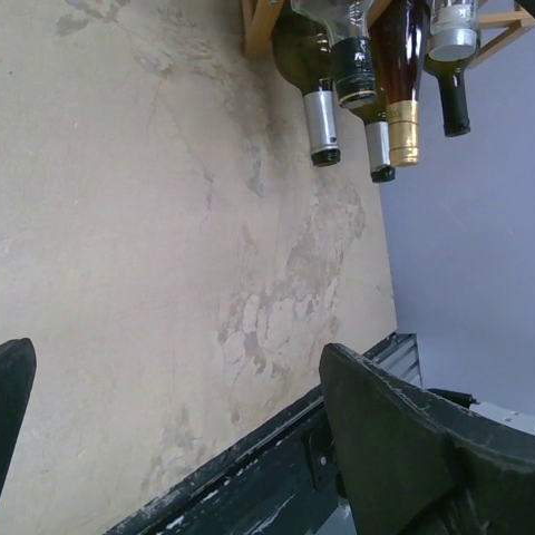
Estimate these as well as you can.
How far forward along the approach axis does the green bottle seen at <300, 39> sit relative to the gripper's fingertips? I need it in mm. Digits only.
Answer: 376
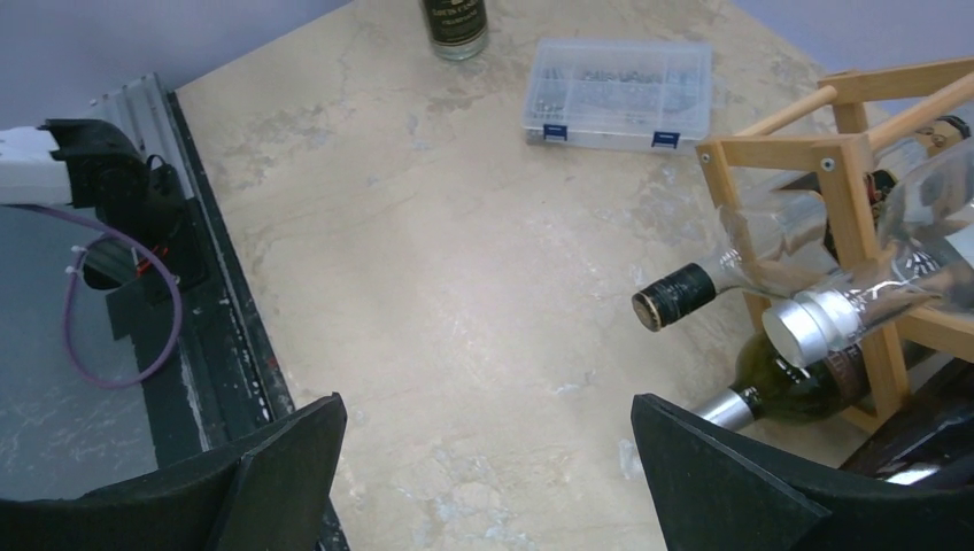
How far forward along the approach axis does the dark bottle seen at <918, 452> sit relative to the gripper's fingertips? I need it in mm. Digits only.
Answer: 49
